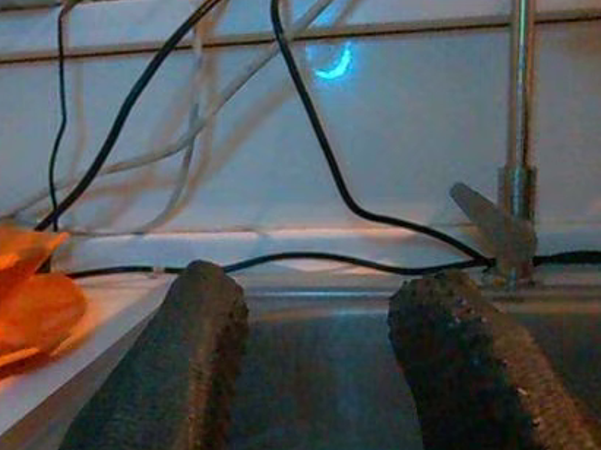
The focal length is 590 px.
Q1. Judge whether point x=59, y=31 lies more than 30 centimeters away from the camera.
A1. yes

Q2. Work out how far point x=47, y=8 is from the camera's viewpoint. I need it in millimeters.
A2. It's about 485 millimeters away.

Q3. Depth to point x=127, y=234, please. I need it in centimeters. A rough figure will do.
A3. 53 centimeters.

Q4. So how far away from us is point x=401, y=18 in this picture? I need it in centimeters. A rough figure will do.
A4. Around 45 centimeters.

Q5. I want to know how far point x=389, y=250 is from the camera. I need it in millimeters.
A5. Roughly 491 millimeters from the viewpoint.

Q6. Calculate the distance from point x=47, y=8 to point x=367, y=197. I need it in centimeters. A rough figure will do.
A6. 31 centimeters

